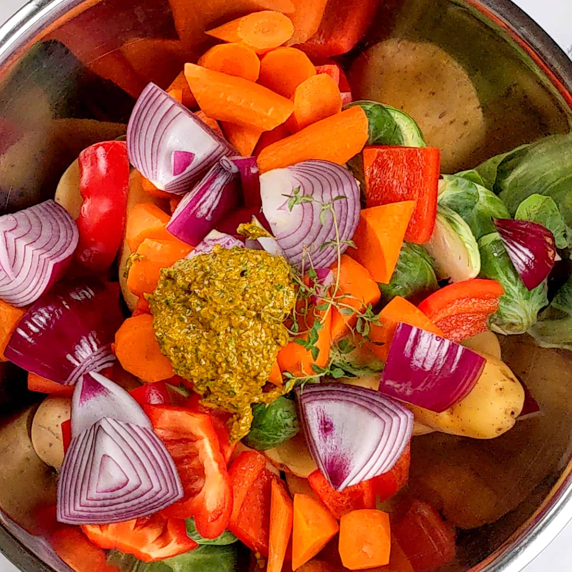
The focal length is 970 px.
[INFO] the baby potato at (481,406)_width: 37 millimetres
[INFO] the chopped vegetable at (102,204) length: 50 millimetres
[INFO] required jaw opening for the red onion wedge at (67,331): 45 millimetres
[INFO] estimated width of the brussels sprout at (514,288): 26 millimetres
